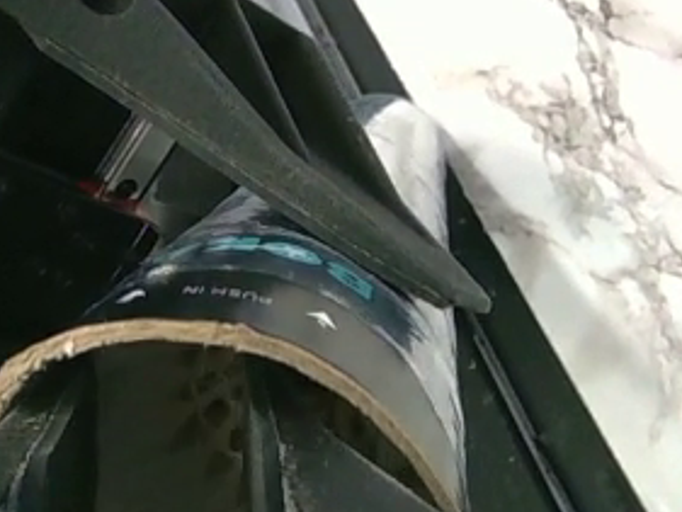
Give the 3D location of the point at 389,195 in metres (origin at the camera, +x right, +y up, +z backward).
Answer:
(0.008, 0.011, -0.172)

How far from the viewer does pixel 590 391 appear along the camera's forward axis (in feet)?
1.310

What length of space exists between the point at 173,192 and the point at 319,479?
0.443 feet

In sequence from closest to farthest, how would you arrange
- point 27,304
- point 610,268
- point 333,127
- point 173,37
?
1. point 173,37
2. point 333,127
3. point 27,304
4. point 610,268

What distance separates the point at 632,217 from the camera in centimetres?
40.4

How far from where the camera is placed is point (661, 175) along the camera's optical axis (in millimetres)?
399

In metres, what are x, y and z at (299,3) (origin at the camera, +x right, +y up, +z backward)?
(-0.027, 0.163, -0.618)

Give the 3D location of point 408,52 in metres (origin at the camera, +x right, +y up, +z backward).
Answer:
(0.036, 0.111, -0.527)

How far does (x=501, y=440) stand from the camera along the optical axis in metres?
0.426

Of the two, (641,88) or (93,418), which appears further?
(641,88)

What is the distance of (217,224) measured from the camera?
166 millimetres

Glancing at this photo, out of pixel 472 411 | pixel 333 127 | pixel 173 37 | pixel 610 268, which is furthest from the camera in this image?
pixel 472 411

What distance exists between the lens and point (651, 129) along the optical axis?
407 millimetres

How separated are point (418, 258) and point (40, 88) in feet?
0.284

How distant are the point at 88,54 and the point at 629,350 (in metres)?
0.293

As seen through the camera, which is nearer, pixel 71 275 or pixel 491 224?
pixel 71 275

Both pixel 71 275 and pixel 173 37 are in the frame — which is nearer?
pixel 173 37

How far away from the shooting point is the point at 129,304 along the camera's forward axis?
0.381 ft

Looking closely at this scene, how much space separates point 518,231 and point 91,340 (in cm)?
35.4

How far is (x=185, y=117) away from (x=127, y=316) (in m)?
0.052

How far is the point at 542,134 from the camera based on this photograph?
448 mm

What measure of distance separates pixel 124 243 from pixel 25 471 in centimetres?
12.3

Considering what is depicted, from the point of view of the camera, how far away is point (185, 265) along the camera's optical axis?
0.131m
